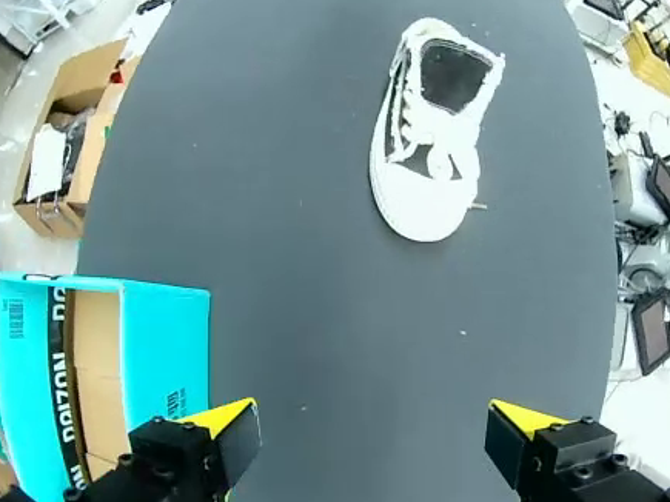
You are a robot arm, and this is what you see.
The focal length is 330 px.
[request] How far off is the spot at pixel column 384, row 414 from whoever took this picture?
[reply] The depth is 293 mm.
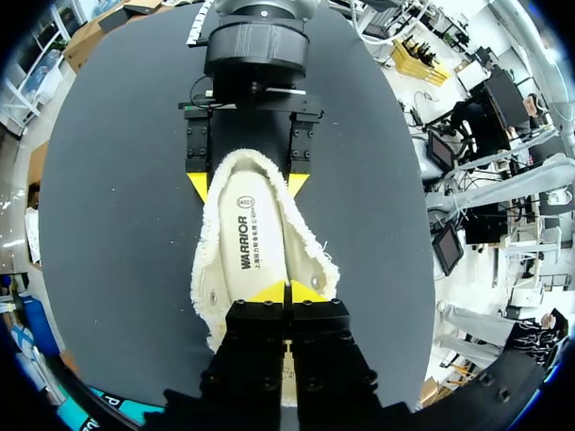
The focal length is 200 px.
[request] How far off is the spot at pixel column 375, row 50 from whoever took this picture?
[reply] The depth is 1116 mm.
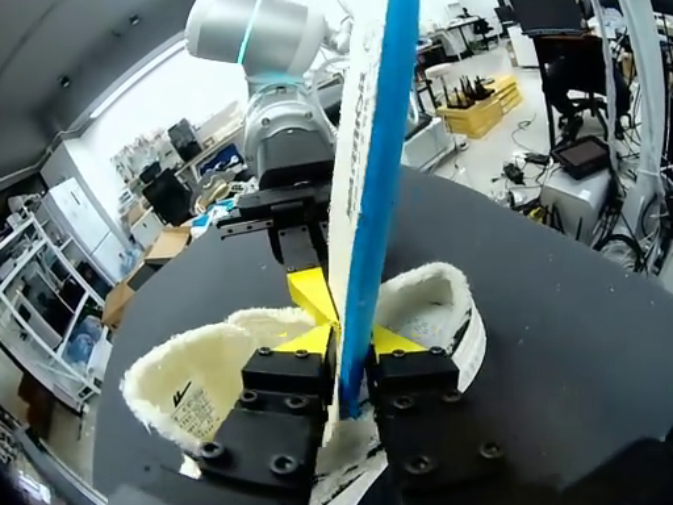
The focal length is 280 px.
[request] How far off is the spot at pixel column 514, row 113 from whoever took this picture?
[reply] The depth is 1836 mm.
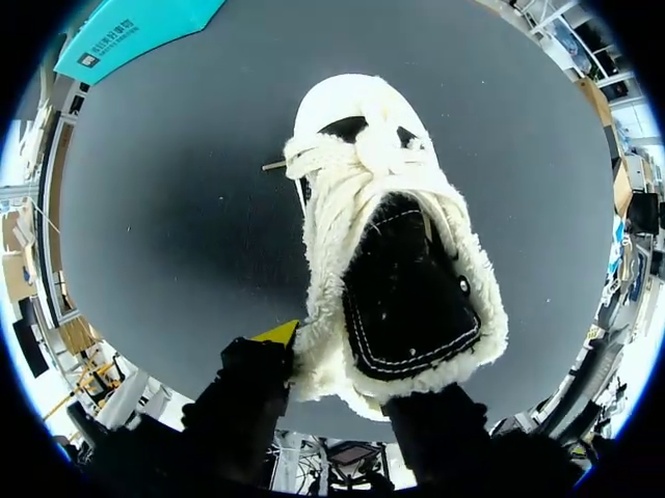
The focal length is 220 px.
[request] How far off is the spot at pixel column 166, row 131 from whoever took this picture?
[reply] The depth is 153 mm.
